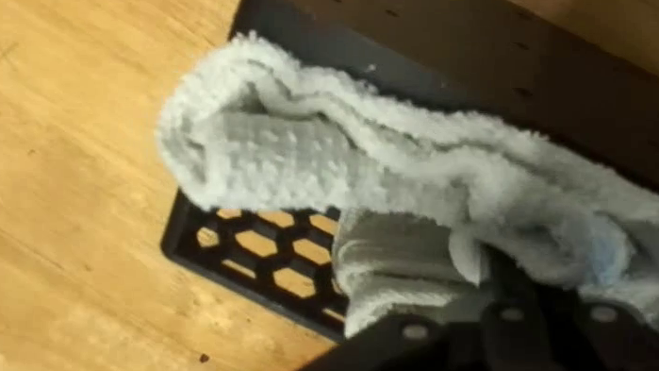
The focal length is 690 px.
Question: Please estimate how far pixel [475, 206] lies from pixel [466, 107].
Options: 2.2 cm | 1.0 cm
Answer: 2.2 cm

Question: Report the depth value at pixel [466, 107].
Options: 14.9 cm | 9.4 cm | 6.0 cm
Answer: 14.9 cm

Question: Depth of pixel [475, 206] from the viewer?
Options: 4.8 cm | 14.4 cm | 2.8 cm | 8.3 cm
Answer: 14.4 cm

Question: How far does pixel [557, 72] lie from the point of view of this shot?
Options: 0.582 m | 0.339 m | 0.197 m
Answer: 0.197 m

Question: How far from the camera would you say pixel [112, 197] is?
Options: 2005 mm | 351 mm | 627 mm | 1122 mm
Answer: 351 mm

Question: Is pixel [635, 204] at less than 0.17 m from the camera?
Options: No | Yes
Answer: Yes

